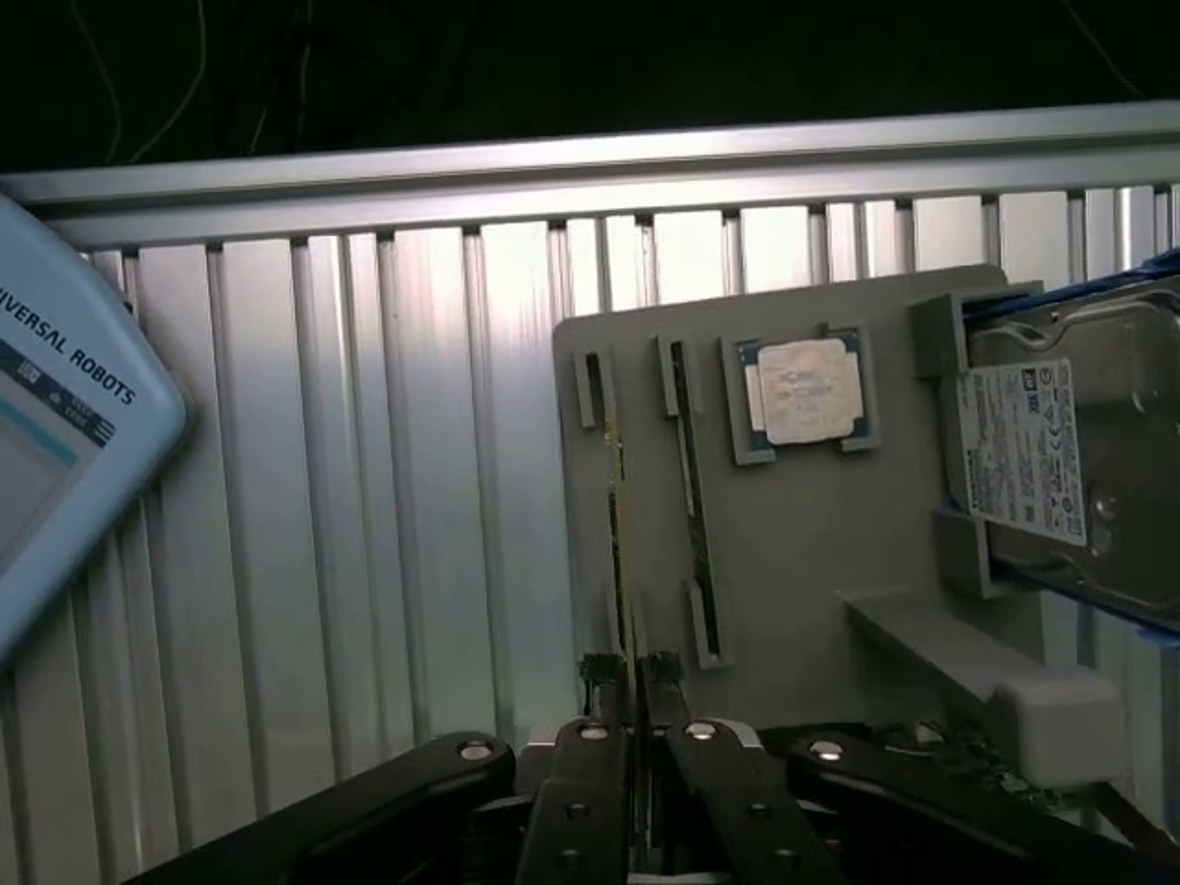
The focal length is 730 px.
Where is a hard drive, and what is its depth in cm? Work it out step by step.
Position in the image: (1061, 452)
Opposite edges: (1069, 297), (1069, 594)
Size in the image = 594 - 297 = 297 px
Real size ~ 10.0 cm
Depth = focal length * real size / size in the image = 730 * 10.0 / 297 = 24.6 cm
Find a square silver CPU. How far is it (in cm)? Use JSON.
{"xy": [806, 391], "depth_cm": 31.3}
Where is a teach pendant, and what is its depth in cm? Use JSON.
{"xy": [56, 424], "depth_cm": 30.4}
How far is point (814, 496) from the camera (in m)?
0.327
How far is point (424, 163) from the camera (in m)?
0.329
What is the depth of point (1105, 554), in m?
0.224
